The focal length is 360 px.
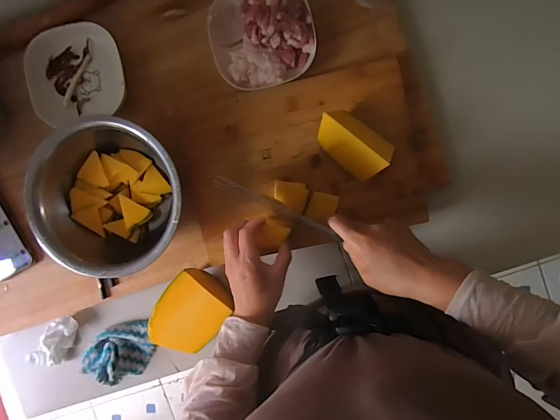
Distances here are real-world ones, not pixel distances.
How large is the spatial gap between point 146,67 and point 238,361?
16.93 inches

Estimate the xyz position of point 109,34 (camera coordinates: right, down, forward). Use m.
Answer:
(-0.246, -0.252, 0.529)

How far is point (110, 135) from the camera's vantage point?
54.5 centimetres

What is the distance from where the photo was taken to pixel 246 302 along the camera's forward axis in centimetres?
45.7

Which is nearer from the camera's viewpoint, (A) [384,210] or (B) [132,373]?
(A) [384,210]

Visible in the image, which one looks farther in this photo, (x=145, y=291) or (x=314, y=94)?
(x=145, y=291)

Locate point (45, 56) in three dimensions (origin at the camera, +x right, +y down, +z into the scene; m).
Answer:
(-0.347, -0.227, 0.544)

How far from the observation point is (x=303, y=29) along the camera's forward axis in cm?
49.4

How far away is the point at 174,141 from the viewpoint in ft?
1.761

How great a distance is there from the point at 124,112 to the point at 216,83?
5.58 inches

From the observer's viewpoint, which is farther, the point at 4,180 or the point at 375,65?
the point at 4,180

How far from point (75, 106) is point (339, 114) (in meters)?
0.396

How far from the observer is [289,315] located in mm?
473

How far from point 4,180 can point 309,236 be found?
1.577ft

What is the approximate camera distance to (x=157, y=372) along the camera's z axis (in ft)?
1.940

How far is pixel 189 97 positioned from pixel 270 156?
5.81 inches

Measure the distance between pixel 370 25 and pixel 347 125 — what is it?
164 millimetres

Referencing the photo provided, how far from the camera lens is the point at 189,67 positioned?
1.750 feet

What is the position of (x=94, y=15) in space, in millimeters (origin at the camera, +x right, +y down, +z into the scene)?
(-268, -281, 533)

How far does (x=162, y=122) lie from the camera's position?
536mm

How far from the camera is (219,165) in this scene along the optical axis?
52.8 cm
